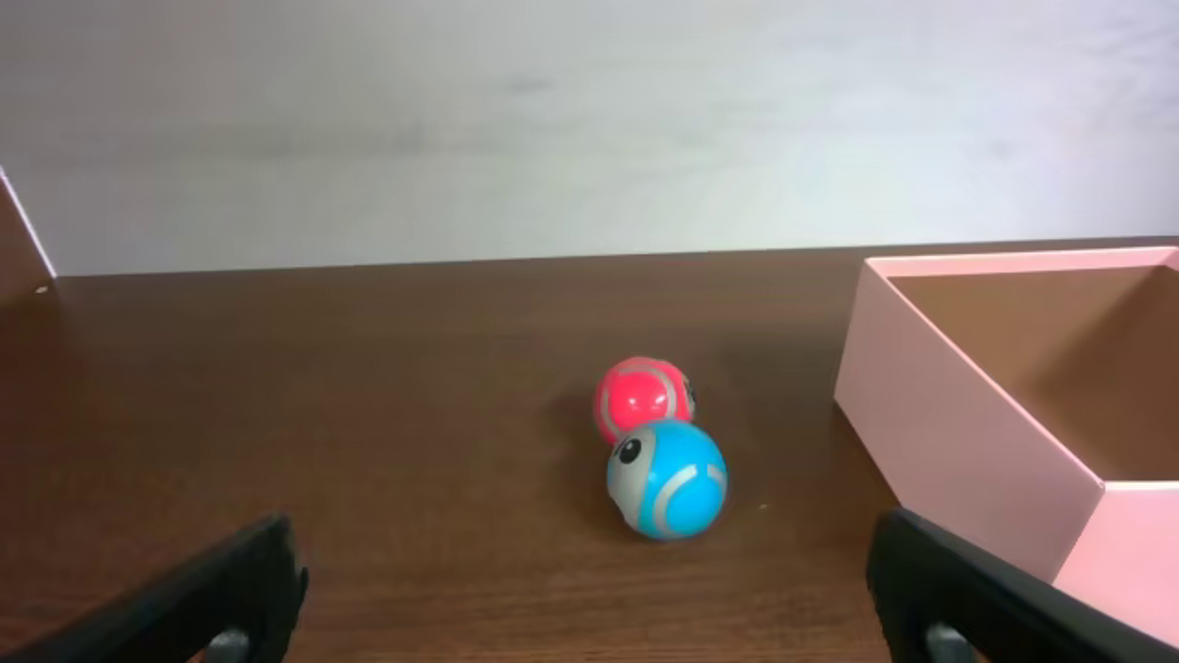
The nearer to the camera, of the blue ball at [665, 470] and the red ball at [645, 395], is the blue ball.
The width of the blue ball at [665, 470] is 2 inches.
